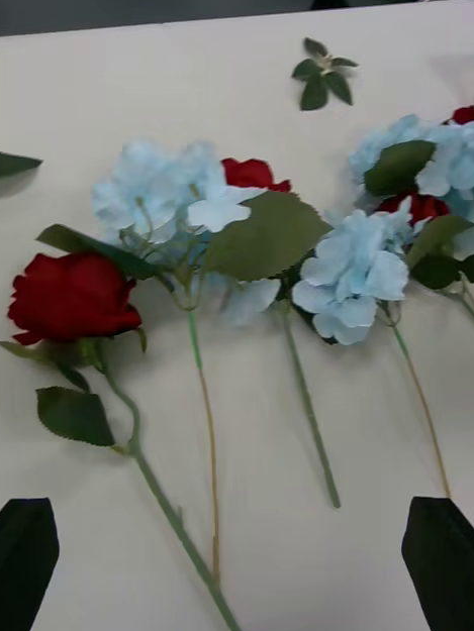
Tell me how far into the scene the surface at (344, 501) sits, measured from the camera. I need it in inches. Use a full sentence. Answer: The range from the camera to the surface at (344, 501) is 13.0 inches.
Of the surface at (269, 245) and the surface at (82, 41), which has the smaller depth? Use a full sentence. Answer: Comparing the surface at (269, 245) with the surface at (82, 41), the nearer to the camera is the surface at (269, 245).
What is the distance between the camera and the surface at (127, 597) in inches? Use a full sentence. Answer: The distance from the camera to the surface at (127, 597) comes out to 10.0 inches.
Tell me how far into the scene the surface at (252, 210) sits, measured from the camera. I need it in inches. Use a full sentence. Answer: From the look of it, the surface at (252, 210) is 11.4 inches from the camera.
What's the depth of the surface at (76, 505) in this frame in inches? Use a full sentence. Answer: The surface at (76, 505) appears at a camera distance of 10.4 inches.
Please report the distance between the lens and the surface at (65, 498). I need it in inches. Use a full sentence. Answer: The surface at (65, 498) lies at roughly 10.4 inches from the camera.
